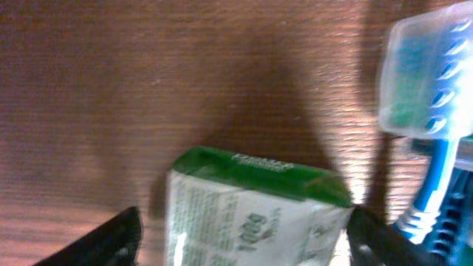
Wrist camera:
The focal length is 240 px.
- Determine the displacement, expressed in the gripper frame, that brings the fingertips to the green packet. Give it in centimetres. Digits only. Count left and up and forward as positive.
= (-0.7, +2.3, -2.0)
